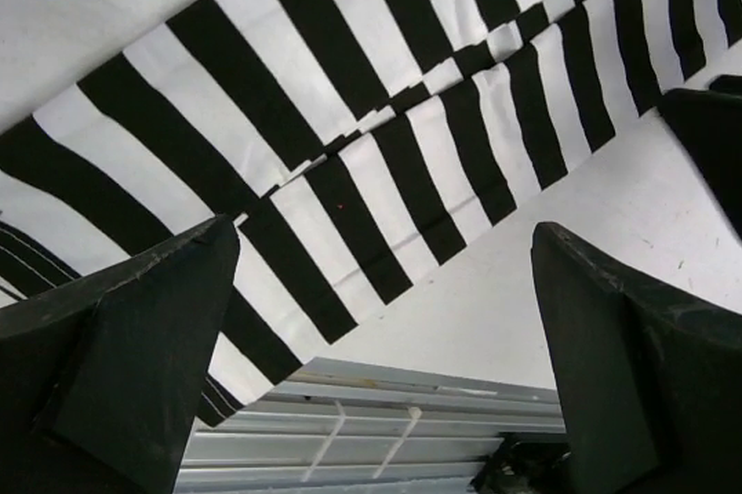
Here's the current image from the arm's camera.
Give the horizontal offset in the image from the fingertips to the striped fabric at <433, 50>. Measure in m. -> right: 0.020 m
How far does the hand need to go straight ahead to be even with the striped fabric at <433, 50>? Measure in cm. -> approx. 12.7 cm
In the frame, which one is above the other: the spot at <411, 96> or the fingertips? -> the spot at <411, 96>
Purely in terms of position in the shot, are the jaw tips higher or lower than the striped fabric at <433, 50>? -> lower
